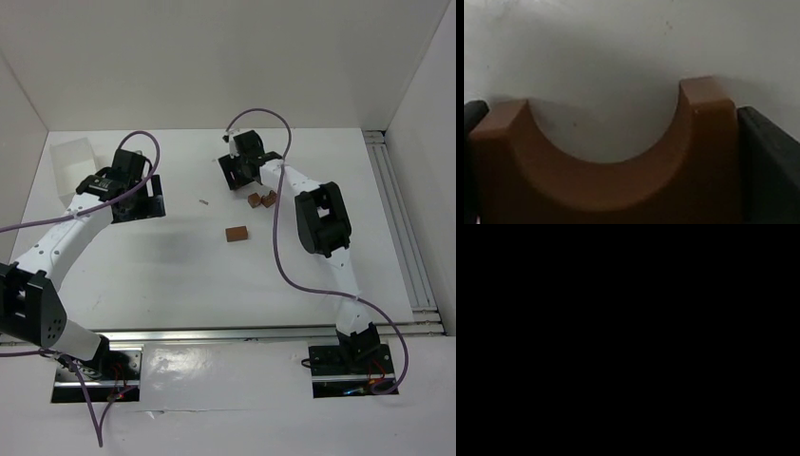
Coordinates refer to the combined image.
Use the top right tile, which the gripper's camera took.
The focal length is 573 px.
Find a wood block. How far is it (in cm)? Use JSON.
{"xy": [607, 195], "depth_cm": 13.3}
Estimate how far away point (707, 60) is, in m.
0.153
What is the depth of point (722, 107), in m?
0.126
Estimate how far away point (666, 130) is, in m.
0.156
